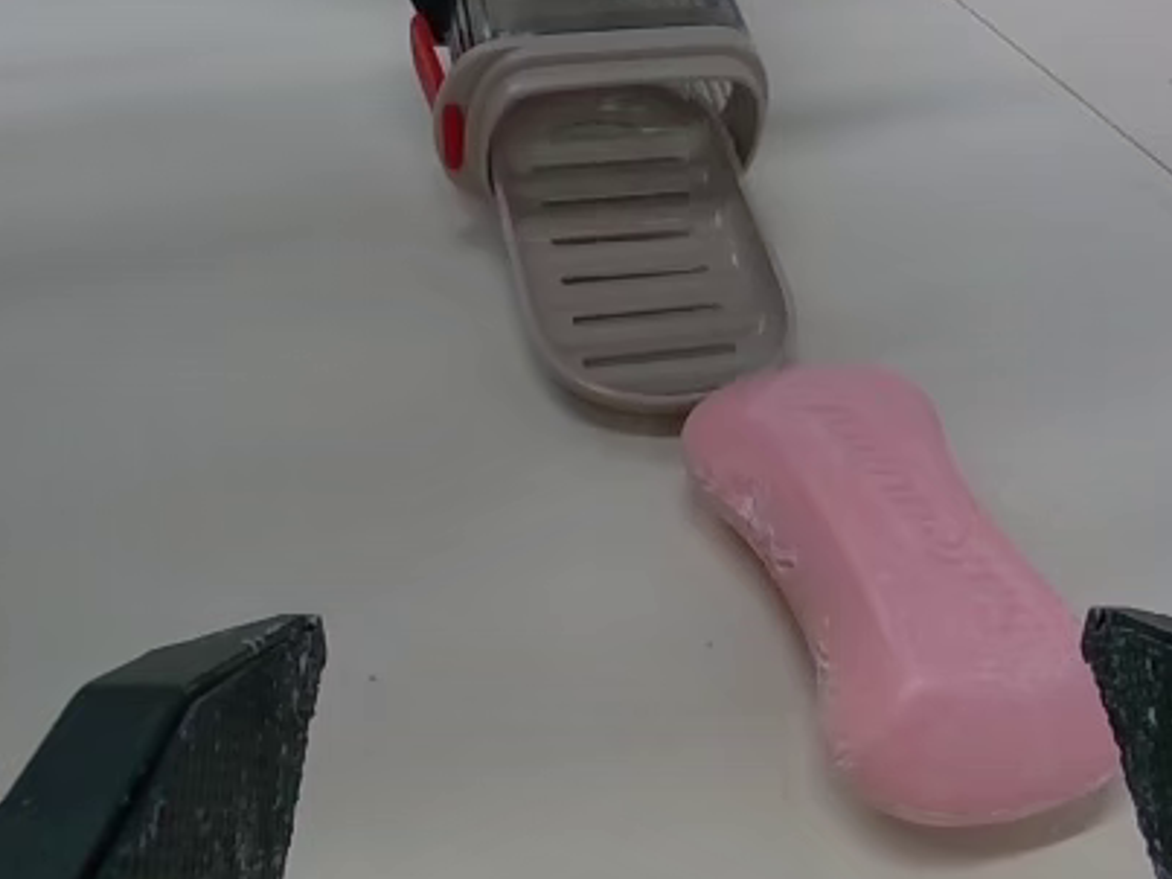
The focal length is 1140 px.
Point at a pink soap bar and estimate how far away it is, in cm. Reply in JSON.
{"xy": [961, 705], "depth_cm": 16.4}
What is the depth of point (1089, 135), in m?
0.344
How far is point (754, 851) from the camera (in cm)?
17.4
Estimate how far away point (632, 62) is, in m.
0.249
